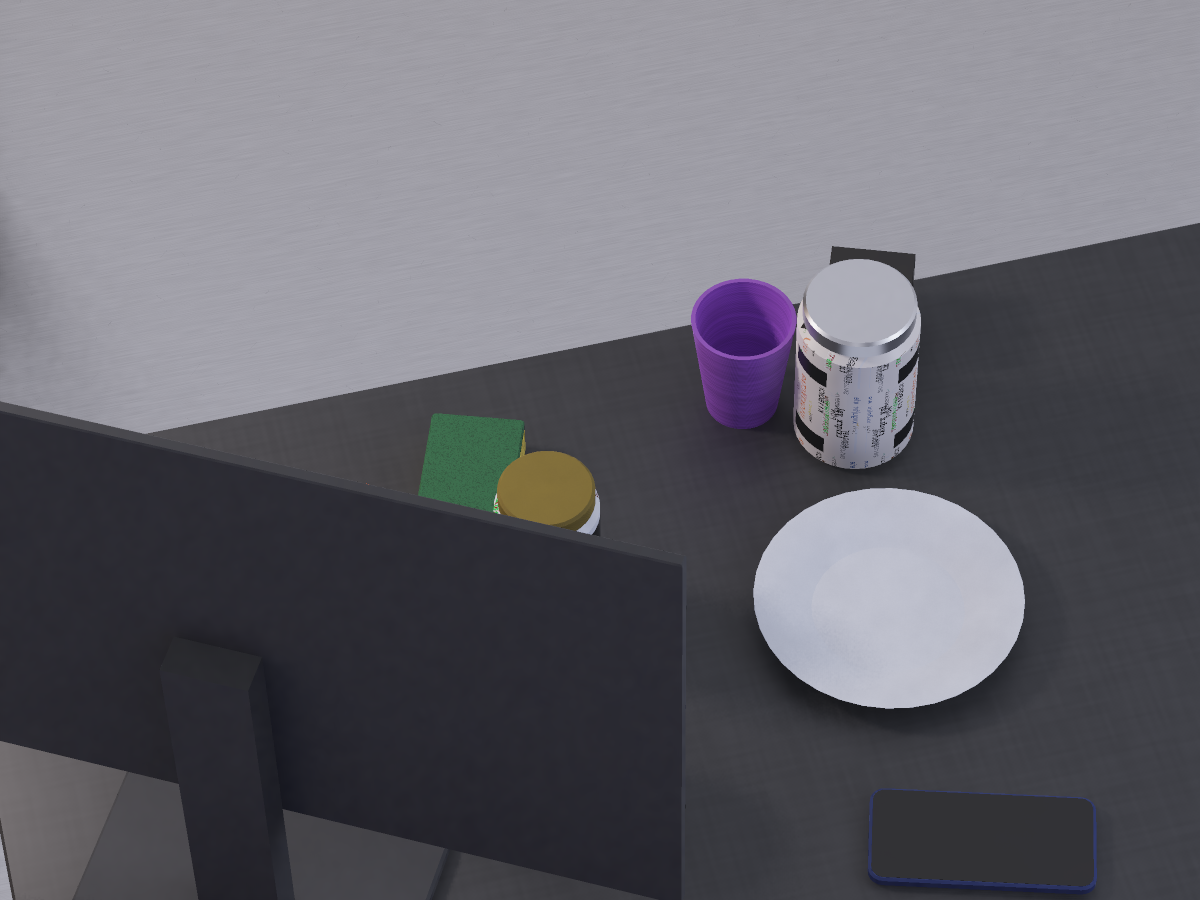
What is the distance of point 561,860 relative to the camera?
2.54 m

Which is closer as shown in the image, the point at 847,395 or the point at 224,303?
the point at 847,395

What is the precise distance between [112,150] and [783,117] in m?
0.68

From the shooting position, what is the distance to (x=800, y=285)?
4.09 m

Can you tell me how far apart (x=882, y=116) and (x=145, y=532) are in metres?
1.96

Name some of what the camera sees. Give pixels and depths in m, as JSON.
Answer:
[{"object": "jar", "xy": [856, 364], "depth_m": 2.791}, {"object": "cup", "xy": [743, 349], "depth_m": 2.919}]

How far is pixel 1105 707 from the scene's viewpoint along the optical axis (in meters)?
2.76

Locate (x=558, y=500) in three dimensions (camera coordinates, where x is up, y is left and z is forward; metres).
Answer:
(-0.033, 0.027, 2.708)

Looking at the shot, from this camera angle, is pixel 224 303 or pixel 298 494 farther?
pixel 224 303

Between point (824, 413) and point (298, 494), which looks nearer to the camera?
point (298, 494)

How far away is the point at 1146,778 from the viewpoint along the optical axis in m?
2.73

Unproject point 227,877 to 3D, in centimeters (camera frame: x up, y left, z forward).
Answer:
(-26.8, 23.3, 262.0)

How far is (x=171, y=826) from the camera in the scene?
2.70m

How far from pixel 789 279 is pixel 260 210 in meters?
0.53

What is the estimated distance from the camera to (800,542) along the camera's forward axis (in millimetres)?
2831

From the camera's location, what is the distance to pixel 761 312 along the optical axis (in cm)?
288.9

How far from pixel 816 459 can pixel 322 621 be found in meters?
0.58

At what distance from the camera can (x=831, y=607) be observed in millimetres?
2810
